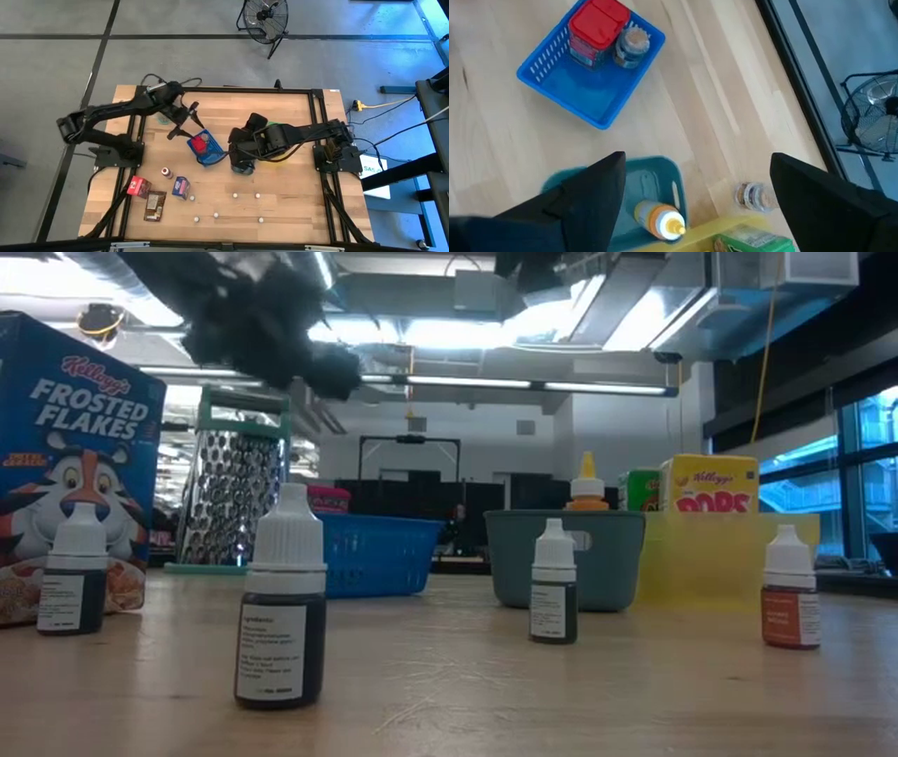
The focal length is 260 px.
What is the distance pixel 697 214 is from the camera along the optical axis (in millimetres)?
382

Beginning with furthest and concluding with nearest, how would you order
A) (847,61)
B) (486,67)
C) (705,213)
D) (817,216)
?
1. (847,61)
2. (705,213)
3. (486,67)
4. (817,216)

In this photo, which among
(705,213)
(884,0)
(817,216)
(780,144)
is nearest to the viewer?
(817,216)

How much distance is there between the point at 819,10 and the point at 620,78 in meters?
1.975

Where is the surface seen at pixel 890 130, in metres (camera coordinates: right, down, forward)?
(1.140, 0.021, 1.363)

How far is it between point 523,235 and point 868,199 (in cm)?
7.9

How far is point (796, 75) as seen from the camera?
18.84 inches

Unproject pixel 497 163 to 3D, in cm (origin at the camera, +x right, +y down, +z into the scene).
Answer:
(-20.4, 4.4, 30.7)

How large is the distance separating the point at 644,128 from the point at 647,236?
0.140 m

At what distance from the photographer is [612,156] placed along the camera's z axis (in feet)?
0.329

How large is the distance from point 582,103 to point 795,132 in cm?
36.2

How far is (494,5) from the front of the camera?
0.335m

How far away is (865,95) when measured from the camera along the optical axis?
156.3cm

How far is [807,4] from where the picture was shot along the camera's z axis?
179.3cm

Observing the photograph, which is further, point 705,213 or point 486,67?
point 705,213

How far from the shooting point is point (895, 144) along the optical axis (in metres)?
1.329

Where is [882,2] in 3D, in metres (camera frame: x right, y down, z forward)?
(1.724, -1.020, 2.111)

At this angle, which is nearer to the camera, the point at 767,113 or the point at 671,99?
the point at 671,99

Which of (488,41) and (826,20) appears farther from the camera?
(826,20)

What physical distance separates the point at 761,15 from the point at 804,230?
19.43 inches

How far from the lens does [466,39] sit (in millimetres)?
318

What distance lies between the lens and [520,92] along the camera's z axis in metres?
0.329

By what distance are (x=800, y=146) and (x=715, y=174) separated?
7.16 inches
